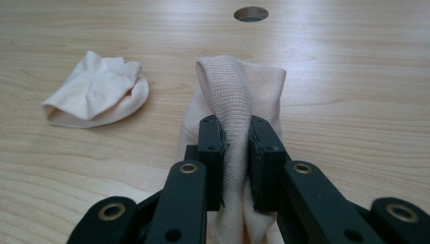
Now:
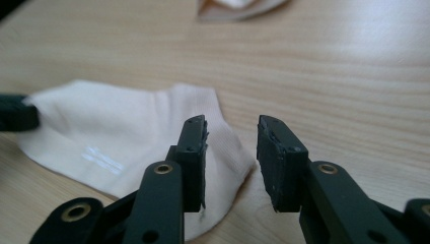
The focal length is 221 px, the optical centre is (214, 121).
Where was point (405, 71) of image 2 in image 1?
hidden
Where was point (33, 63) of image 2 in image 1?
out of view
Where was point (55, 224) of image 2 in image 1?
on the gripper
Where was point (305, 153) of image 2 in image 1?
on the gripper
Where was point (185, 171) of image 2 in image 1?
on the gripper
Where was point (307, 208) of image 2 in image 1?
on the gripper
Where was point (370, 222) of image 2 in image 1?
on the gripper
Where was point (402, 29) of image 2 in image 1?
hidden
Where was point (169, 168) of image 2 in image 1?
on the gripper
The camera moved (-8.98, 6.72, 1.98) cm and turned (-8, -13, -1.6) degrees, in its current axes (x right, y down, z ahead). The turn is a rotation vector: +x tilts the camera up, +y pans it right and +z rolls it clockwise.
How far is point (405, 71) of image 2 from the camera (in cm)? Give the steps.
In image 1: hidden, so can't triangulate
Estimated depth: about 13.3 cm
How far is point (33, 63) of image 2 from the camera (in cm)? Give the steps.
In image 1: out of view, so can't triangulate
Estimated depth: about 26.6 cm
